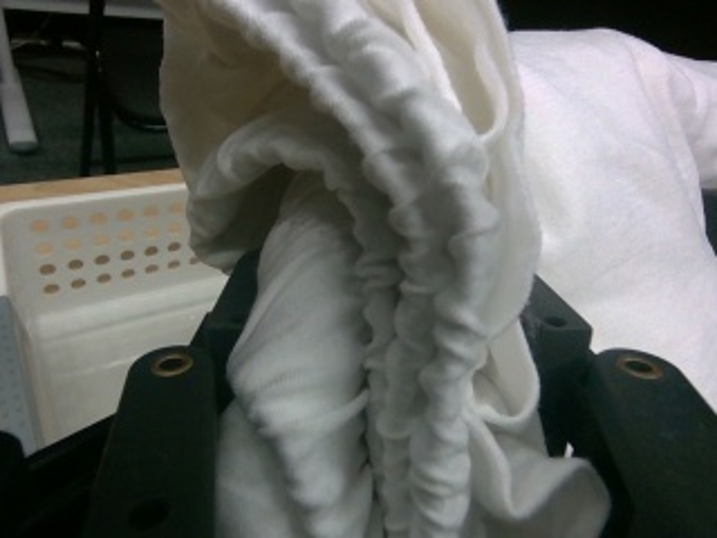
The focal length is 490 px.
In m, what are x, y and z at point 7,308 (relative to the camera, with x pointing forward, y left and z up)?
(0.198, 0.150, -0.017)

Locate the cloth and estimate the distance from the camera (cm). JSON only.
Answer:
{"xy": [384, 337], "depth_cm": 7.0}

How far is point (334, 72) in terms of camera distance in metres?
0.063

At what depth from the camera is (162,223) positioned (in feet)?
0.967

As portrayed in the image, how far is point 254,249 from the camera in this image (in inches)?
3.98

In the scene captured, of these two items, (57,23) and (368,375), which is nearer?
(368,375)

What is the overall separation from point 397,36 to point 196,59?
3.9 centimetres

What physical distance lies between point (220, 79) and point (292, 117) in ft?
0.058

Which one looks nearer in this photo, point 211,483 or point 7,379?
point 211,483

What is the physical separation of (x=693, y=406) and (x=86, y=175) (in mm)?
1248

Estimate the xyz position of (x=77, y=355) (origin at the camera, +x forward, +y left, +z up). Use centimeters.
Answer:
(27.7, 16.7, -5.1)

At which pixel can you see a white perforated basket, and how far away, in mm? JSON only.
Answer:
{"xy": [97, 279], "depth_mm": 293}

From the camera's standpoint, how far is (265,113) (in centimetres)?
8.1

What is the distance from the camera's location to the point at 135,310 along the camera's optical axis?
31.0 centimetres

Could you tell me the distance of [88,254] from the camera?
279mm

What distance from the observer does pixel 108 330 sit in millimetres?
295

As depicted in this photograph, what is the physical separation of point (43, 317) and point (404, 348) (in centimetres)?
29.6

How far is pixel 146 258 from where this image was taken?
30.4 cm
